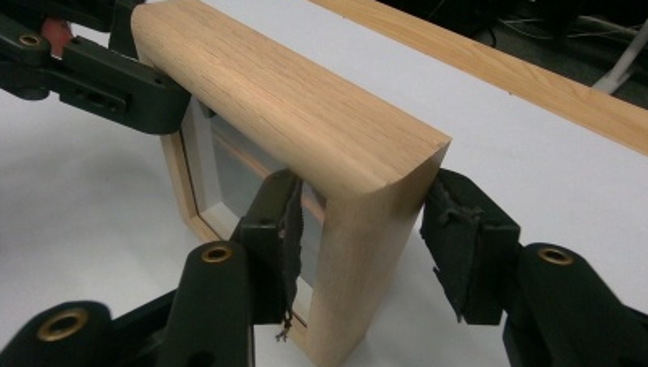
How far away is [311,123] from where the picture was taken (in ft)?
0.26

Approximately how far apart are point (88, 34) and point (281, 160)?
0.40 m

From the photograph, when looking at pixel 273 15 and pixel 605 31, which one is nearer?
pixel 273 15

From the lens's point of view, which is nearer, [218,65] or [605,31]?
[218,65]

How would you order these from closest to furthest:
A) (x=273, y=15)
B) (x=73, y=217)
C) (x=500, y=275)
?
(x=500, y=275) → (x=73, y=217) → (x=273, y=15)

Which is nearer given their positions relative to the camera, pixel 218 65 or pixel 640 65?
pixel 218 65

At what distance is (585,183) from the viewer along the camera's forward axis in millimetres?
231

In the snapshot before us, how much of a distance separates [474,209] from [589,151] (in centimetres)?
24.1

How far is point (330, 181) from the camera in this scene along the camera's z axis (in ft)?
0.24

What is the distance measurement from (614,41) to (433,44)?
174.2cm

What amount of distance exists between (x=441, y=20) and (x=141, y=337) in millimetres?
1538

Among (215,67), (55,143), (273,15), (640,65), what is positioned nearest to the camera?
(215,67)

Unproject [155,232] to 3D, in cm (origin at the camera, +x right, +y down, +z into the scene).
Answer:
(-10.1, 2.9, 21.2)

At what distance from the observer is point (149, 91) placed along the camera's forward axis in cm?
12.2

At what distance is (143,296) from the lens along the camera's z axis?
0.19m

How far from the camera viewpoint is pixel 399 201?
0.255 ft

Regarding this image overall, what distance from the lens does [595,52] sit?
1.51 metres

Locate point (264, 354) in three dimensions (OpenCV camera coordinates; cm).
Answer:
(-2.8, 8.1, 16.6)

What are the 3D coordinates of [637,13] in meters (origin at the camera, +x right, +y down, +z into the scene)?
(1.391, -0.753, 1.524)

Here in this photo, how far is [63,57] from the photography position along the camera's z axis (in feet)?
0.37

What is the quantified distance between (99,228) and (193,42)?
0.540ft

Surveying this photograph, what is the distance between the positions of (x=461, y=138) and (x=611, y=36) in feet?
6.14

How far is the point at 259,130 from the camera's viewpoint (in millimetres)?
85
